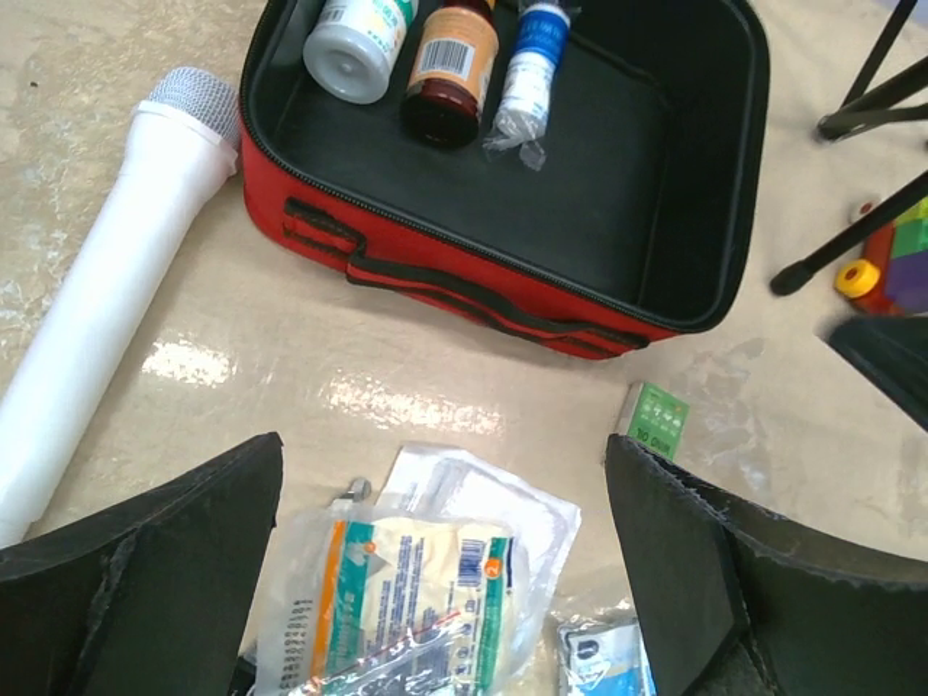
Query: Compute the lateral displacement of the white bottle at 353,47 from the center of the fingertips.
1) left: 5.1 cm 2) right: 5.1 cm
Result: 1)
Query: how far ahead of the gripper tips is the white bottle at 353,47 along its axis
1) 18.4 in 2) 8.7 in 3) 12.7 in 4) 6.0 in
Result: 2)
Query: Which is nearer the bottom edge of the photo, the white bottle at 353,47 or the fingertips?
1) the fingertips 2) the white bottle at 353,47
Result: 1)
